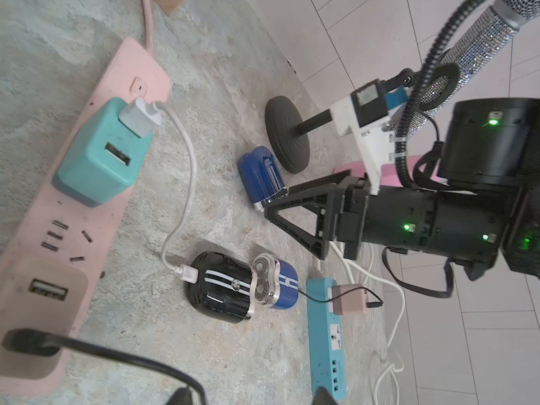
Moving forward 13 millimetres along where it's aimed, does the hand stay short of the brown adapter @ <34, 307>? Yes or no?

Yes.

Can you see if the brown adapter @ <34, 307> is left of the fingertips? Yes or no?

Yes.

I want to point straight at the brown adapter @ <34, 307>. In my camera view, up or down?

up

